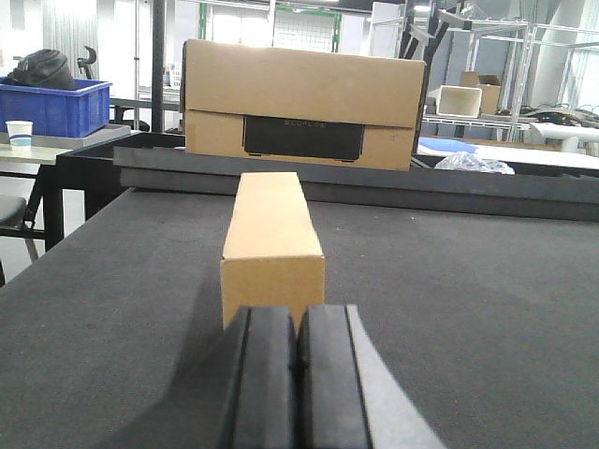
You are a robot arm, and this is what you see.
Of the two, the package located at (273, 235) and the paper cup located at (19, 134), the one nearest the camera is the package.
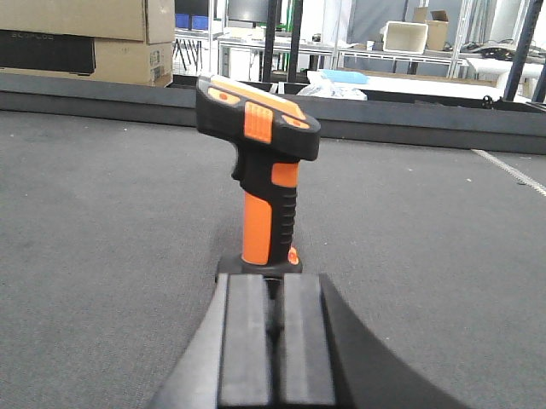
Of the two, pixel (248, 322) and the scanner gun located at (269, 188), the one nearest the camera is pixel (248, 322).
